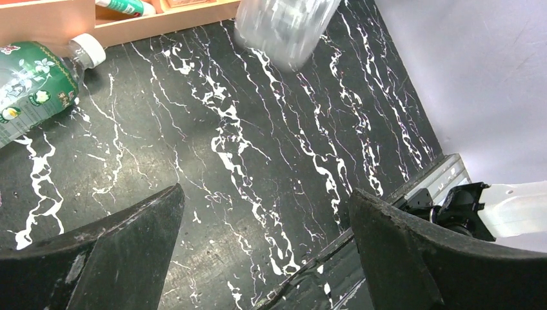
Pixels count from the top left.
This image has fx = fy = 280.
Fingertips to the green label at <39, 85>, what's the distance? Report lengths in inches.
About 8.8 in from the green label at <39, 85>.
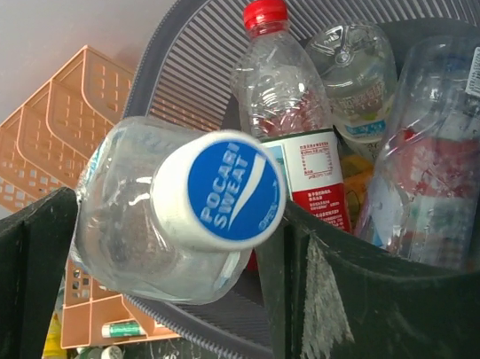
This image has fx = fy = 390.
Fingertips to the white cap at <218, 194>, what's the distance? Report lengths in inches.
About 2.5 in from the white cap at <218, 194>.
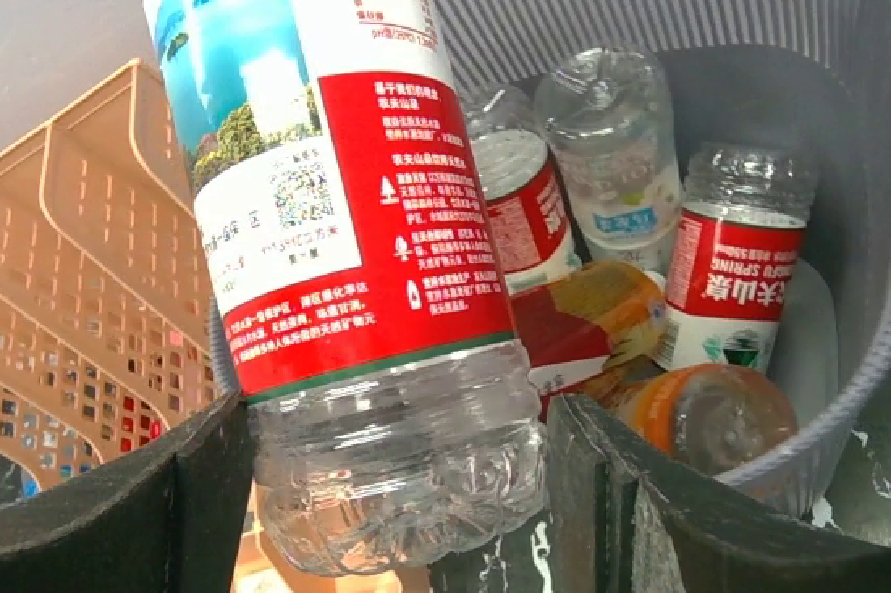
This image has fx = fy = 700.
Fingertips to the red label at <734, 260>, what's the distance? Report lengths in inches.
About 10.5 in from the red label at <734, 260>.
